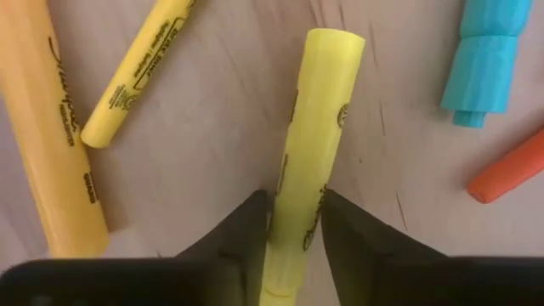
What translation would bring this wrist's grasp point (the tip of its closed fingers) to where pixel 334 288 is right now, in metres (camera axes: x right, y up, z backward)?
(0.016, -0.036, -0.002)

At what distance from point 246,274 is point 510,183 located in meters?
0.09

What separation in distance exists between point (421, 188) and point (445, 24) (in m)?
0.06

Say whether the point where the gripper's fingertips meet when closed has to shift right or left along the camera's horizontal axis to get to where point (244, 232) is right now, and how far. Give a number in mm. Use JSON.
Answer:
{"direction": "left", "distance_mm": 17}

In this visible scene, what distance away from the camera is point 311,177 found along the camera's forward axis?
8.3 cm

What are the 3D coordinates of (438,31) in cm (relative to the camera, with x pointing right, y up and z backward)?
(5.5, 4.0, -8.8)

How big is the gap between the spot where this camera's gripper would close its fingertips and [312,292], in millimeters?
38

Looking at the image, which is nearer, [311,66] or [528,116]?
[311,66]

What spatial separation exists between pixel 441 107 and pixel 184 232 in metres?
0.10

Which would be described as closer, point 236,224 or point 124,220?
point 236,224

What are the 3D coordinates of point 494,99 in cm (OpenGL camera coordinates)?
(6.5, 1.6, -7.9)

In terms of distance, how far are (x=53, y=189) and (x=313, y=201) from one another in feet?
0.28

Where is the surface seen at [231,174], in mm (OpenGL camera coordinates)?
(-13, -7, -97)

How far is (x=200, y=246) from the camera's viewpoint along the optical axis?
63mm

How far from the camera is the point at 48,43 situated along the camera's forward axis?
0.09 meters

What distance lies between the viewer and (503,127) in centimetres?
9.7

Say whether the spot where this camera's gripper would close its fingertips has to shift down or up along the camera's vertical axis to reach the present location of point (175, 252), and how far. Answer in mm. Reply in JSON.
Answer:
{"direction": "down", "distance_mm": 19}

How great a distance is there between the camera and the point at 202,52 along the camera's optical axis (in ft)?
0.29

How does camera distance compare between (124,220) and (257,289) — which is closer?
(257,289)

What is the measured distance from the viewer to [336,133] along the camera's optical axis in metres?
0.08

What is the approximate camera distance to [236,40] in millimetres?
87

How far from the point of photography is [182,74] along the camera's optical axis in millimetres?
88

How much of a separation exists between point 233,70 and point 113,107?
40 millimetres

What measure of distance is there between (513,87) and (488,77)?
2.5cm

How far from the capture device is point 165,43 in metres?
0.08
